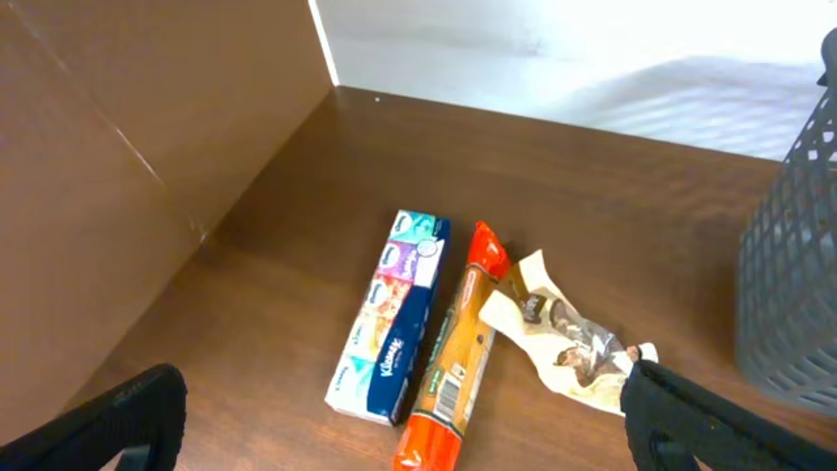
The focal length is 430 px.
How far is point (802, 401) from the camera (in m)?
0.41
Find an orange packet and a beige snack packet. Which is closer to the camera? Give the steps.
Orange packet: at (434, 432), depth ≈ 41.1 cm
Beige snack packet: at (582, 360), depth ≈ 46.0 cm
Comparison: 41.1 < 46.0
Answer: orange packet
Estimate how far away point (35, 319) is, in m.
0.48
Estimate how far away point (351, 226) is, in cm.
65.3
